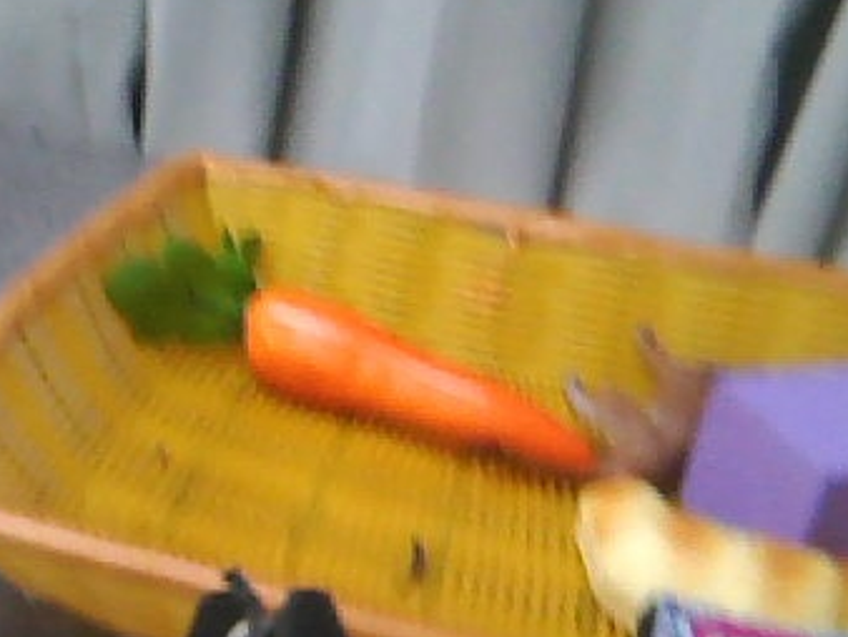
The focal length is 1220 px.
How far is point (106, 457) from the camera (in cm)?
42.6
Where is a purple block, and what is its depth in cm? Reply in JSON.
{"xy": [826, 457], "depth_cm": 37.4}
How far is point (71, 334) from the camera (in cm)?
43.2
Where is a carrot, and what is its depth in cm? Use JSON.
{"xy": [314, 349], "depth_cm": 46.2}
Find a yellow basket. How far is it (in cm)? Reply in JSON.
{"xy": [114, 470], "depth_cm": 42.3}
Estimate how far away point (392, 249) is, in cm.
53.1
